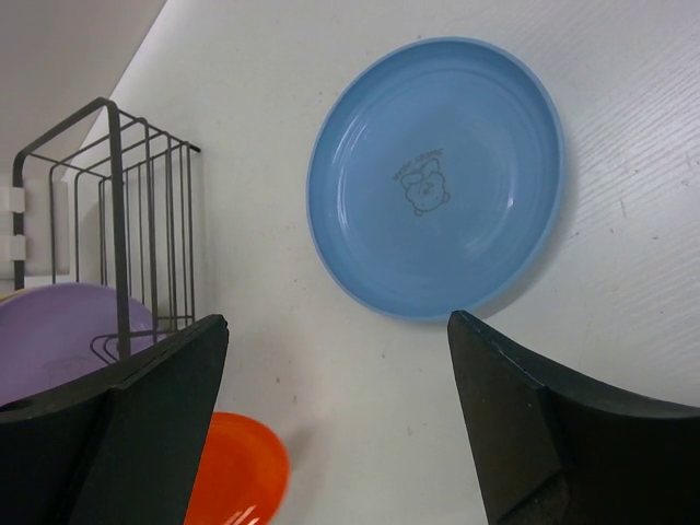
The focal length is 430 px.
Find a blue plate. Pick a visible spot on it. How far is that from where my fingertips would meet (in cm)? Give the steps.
Where the fingertips would meet: pixel (336, 321), depth ~ 14.9 cm
Blue plate: pixel (435, 170), depth ~ 32.0 cm
Ahead = object depth - fingertip depth = 32.0 - 14.9 = 17.1 cm
Right of the fingertips ~ 6.7 cm
Down from the fingertips ~ -9.0 cm
Total distance = sqrt(ahead**2 + right**2 + down**2) = sqrt(17.1**2 + 6.7**2 + (-9.0)**2) = 20.5 cm
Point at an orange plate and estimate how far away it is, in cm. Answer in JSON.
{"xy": [238, 489], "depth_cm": 31.5}
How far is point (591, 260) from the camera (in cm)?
26.3
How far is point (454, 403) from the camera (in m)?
0.312
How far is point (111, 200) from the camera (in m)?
0.569
